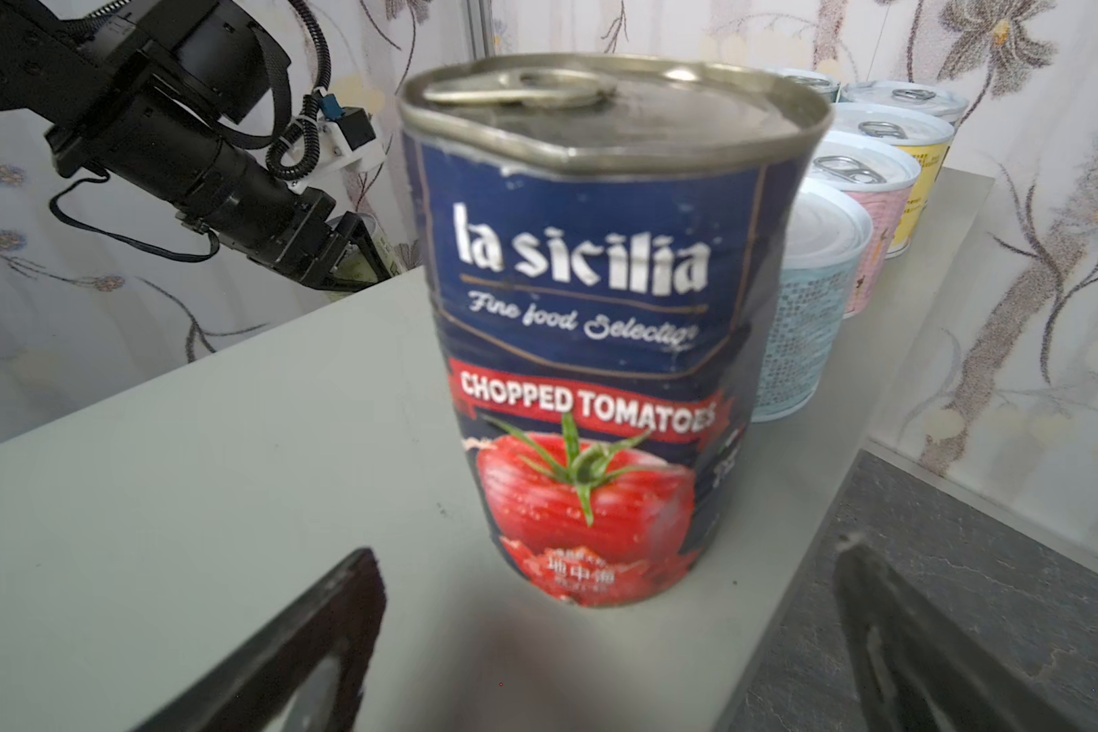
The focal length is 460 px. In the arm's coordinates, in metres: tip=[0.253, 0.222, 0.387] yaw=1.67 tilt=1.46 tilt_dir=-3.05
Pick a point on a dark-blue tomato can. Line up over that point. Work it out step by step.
Dark-blue tomato can: at (595, 344)
Where the gripper would land: (602, 575)
Offset right in the image: about -0.002 m
Offset up in the image: about 0.006 m
Image right, in the arm's axes = (cos(yaw), sin(yaw)) = (cos(1.67), sin(1.67)) = (-0.099, 0.995)
Image up, in the arm's axes = (-sin(yaw), cos(yaw)) = (-0.995, -0.099)
Move = offset right * image right + offset up * image up = -0.002 * (-0.099, 0.995) + 0.006 * (-0.995, -0.099) = (-0.006, -0.003) m
Goal = tip + move = (0.253, 0.222) + (-0.006, -0.003) = (0.247, 0.219) m
Length of the move = sqrt((-0.006)^2 + (-0.003)^2) = 0.007 m
Lined up already (within 0.02 m)? 0.007 < 0.02, so yes
